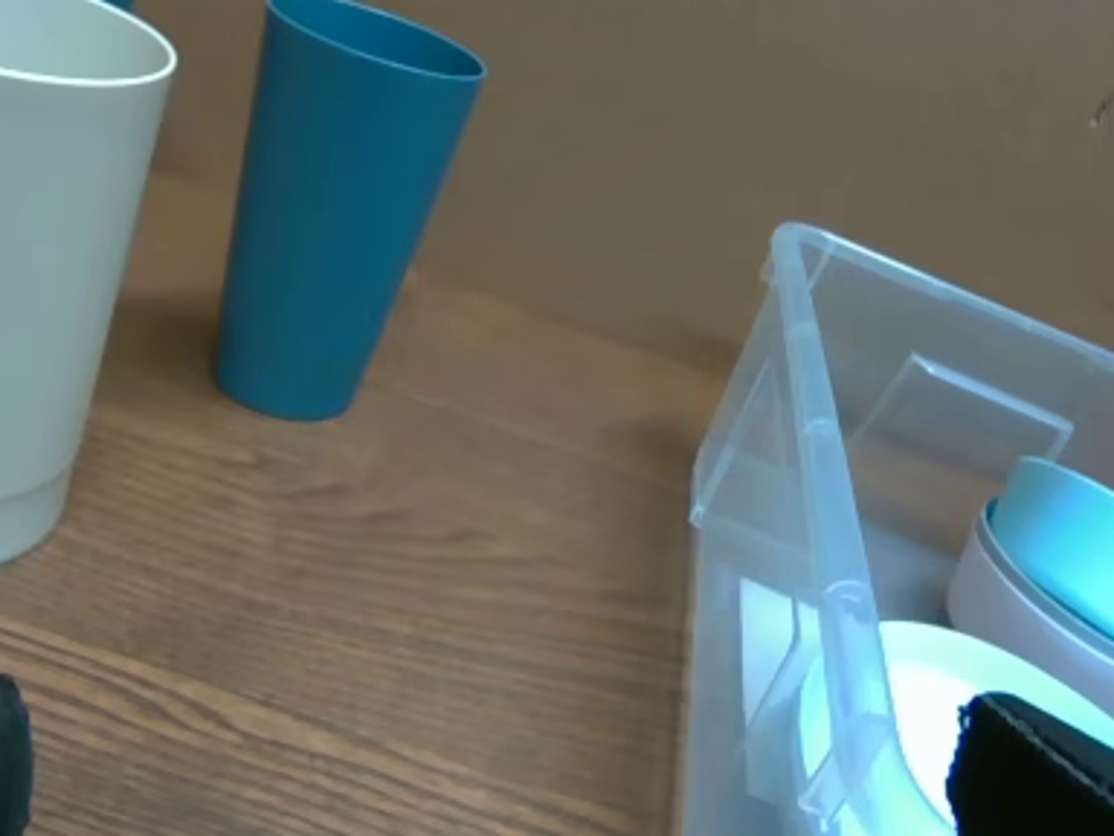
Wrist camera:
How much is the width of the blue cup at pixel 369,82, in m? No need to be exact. 0.08 m wide.
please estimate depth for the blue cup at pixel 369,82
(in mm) Roughly 337 mm from the viewpoint.
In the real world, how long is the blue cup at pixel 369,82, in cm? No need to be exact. About 18 cm, I think.
